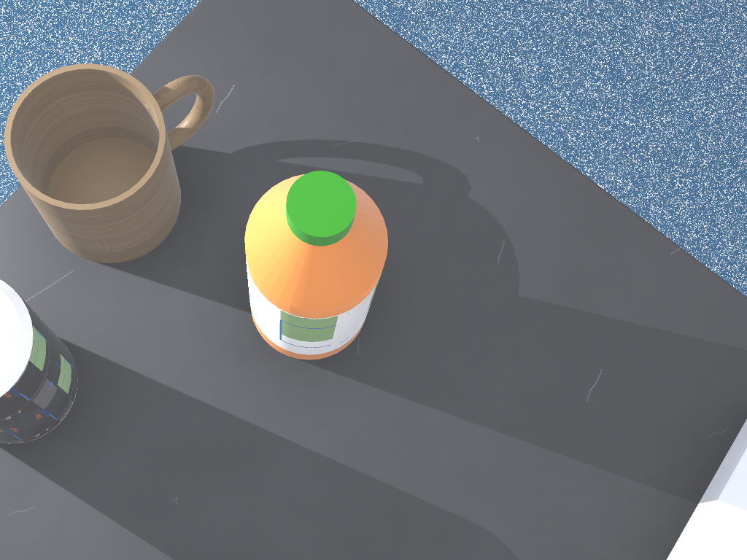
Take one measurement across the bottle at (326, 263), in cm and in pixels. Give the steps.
Physical size ≈ 6.5 cm
Edges: (247, 270), (385, 259)
Size in the image = √((385 - 247)² + (270 - 259)²) = 138 px
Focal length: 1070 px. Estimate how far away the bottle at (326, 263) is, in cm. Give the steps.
Depth = focal length · physical size / size in the image = 1070 · 6.5 / 138 = 50.4 cm
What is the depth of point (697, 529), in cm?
58.3
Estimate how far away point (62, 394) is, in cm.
55.9
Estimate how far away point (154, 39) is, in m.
1.381
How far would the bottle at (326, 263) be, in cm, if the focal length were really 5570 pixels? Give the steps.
Depth = focal length · physical size / size in the image = 5570 · 6.5 / 138 = 262.4 cm
